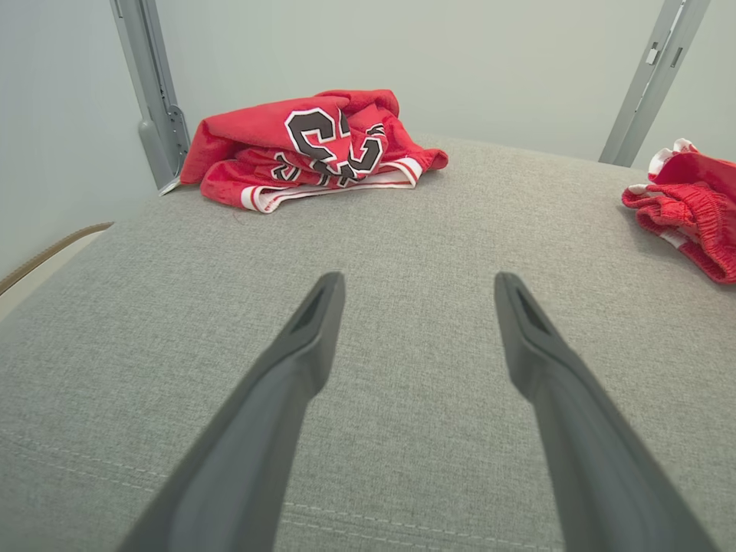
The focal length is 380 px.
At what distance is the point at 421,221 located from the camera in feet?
1.066

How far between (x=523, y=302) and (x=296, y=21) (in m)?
0.845

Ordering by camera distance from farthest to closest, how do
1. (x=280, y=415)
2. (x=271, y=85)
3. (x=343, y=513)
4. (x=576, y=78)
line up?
(x=271, y=85)
(x=576, y=78)
(x=343, y=513)
(x=280, y=415)

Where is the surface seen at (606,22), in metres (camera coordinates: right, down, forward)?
(0.431, -0.462, 0.610)

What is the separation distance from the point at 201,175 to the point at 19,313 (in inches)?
6.83

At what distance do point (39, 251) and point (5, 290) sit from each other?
8.2cm

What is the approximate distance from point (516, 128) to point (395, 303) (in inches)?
26.55

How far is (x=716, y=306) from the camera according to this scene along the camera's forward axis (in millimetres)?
256

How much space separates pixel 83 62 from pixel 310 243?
62.4 centimetres

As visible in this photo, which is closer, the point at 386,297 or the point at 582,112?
the point at 386,297

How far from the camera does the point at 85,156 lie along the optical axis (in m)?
0.662

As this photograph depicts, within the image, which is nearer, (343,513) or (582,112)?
(343,513)

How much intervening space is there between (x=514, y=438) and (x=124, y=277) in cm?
28.0

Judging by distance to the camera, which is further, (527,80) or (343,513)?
(527,80)

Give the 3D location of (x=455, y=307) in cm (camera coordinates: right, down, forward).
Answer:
(6.1, 2.2, 25.6)

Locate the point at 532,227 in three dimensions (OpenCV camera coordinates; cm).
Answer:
(14.8, -4.4, 32.2)

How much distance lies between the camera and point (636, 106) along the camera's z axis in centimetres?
67.9

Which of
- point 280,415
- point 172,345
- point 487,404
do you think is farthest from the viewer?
point 172,345

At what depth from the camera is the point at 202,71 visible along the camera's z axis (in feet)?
2.771

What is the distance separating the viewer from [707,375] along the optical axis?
21.8 cm

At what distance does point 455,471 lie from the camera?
0.195m

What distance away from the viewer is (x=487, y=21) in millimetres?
658

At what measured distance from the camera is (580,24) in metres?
0.622
